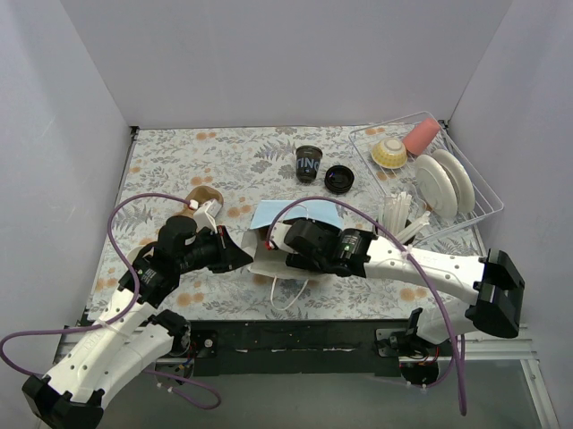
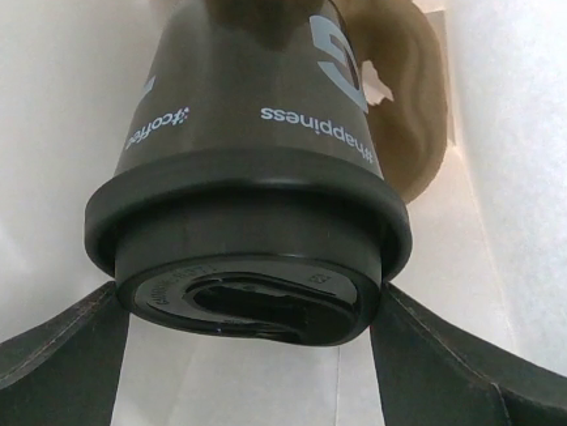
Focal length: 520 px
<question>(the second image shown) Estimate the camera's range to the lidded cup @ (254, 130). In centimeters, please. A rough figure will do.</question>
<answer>Approximately 12 centimetres.</answer>
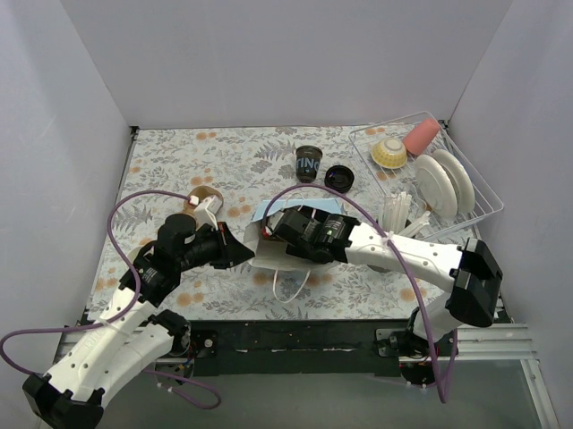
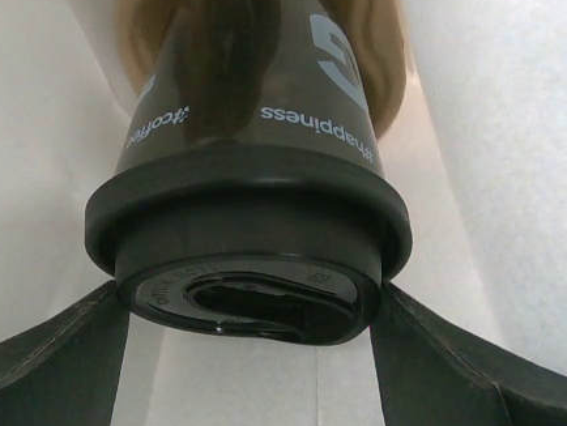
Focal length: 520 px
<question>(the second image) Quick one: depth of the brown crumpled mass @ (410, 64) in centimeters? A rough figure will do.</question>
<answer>Approximately 24 centimetres.</answer>
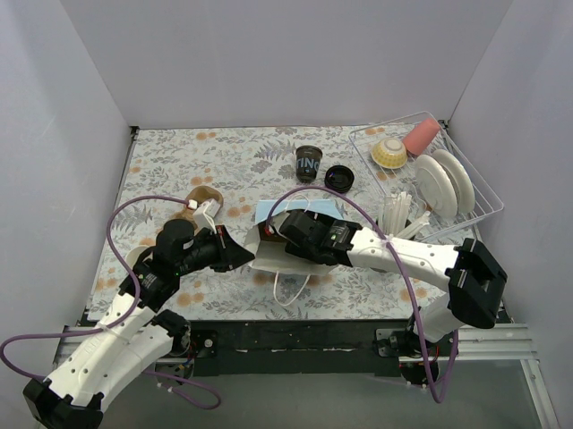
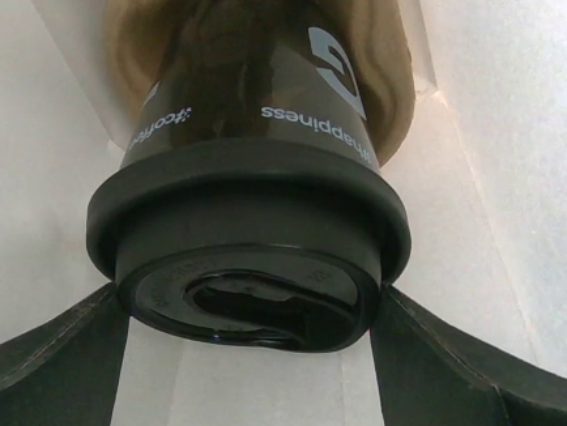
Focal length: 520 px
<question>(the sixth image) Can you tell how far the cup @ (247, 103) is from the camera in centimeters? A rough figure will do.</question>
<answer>Approximately 13 centimetres.</answer>
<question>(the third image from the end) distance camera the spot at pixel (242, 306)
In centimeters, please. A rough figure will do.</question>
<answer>Approximately 14 centimetres.</answer>
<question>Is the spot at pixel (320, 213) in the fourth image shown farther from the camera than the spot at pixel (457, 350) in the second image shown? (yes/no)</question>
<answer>Yes.</answer>
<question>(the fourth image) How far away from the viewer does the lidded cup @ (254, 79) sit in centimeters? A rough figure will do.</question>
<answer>Approximately 13 centimetres.</answer>
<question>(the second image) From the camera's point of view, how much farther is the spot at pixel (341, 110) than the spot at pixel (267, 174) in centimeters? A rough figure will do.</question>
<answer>Approximately 3 centimetres.</answer>
